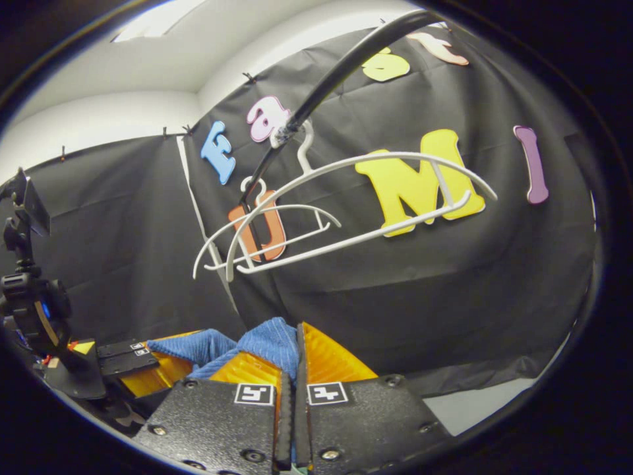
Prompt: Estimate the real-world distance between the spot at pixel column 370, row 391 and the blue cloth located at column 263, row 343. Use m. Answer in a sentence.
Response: The distance from the spot at pixel column 370, row 391 to the blue cloth located at column 263, row 343 is 0.066 m.

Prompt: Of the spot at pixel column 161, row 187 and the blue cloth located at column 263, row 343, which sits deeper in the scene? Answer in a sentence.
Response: Of the two, the spot at pixel column 161, row 187 and the blue cloth located at column 263, row 343, the farther is the spot at pixel column 161, row 187.

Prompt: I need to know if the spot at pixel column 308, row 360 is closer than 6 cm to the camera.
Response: nope

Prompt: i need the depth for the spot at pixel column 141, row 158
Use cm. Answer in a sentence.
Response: The spot at pixel column 141, row 158 lies at roughly 79.0 cm from the camera.

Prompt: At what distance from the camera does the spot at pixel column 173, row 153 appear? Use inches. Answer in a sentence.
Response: From the viewpoint of this photo, the spot at pixel column 173, row 153 is 37.1 in away.

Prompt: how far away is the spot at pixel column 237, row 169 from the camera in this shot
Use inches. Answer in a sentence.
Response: The camera is separated from the spot at pixel column 237, row 169 by 34.9 in.

